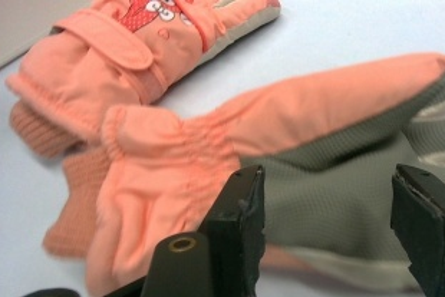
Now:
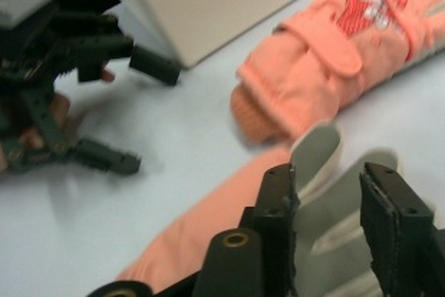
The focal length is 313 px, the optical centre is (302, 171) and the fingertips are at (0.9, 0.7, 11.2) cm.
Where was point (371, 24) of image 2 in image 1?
[155, 18]
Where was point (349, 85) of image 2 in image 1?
[145, 80]
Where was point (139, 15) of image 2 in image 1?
out of view
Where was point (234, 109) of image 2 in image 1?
[14, 123]
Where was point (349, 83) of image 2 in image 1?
[145, 78]
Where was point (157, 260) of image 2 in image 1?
out of view
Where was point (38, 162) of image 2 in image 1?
out of view
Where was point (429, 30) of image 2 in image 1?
[219, 20]
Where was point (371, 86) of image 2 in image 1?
[174, 80]
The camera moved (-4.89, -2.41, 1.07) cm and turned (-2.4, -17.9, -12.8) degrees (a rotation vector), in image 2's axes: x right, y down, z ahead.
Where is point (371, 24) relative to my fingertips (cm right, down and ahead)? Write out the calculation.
Same point in image 1: (155, 18)
Lens distortion: small
Without the rotation = (155, 18) rotated by (2.4, 17.9, 12.8) degrees = (295, -3)
Parallax in x = 295 - 371 = -76 px
Pixels from centre = 295 - 302 = -7 px
Depth = (focal length · move right - pixels from centre · move ahead) / parallax = (313 · (-4.89) - (-7) · 1.07) / (-76) = (-1530.57 - (-7.49)) / (-76) = -1523.08 / (-76) = 20.0 cm
Right of the camera = (x - centre x) · depth / focal length = (371 - 302) · 20.0 / 313 = 4.4 cm
Down from the camera = (y - centre y) · depth / focal length = (24 - 171) · 20.0 / 313 = -9.4 cm
From the fingertips = (right, down, depth) - fingertips = (4.4, -9.4, 20.0) - (0.9, 0.7, 11.2) = (3.5, -10.1, 8.8) cm
Would closing now pinch that exact spot? no
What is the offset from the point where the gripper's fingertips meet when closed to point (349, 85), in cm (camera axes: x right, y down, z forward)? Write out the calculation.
Same point in image 1: (145, 80)
Lens distortion: small
Without the rotation = (145, 80) rotated by (2.4, 17.9, 12.8) degrees = (275, 54)
Parallax in x = 275 - 349 = -74 px
Pixels from centre = 275 - 302 = -27 px
Depth = (focal length · move right - pixels from centre · move ahead) / parallax = (313 · (-4.89) - (-27) · 1.07) / (-74) = (-1530.57 - (-28.89)) / (-74) = -1501.68 / (-74) = 20.3 cm
Right of the camera = (x - centre x) · depth / focal length = (349 - 302) · 20.3 / 313 = 3.0 cm
Down from the camera = (y - centre y) · depth / focal length = (85 - 171) · 20.3 / 313 = -5.6 cm
From the fingertips = (right, down, depth) - fingertips = (3.0, -5.6, 20.3) - (0.9, 0.7, 11.2) = (2.1, -6.3, 9.1) cm
Would closing now pinch that exact spot? no
